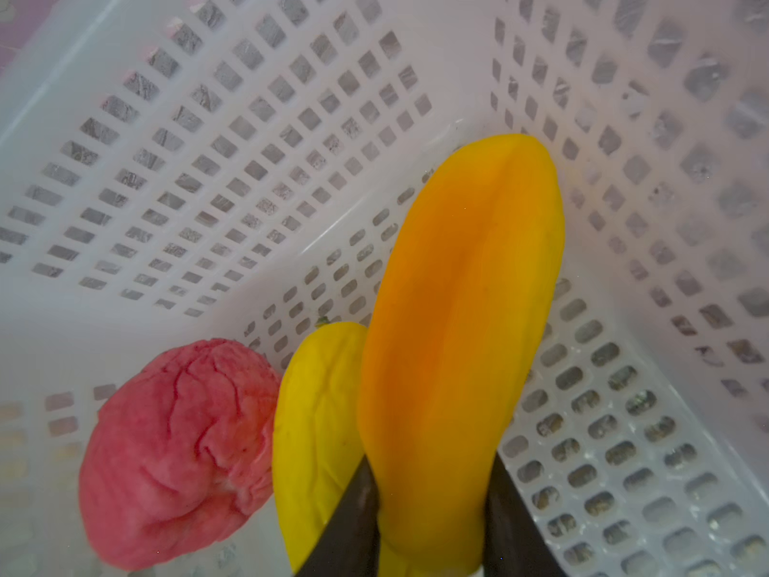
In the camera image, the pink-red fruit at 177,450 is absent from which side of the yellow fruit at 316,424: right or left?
right
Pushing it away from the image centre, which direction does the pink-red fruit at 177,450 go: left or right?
left
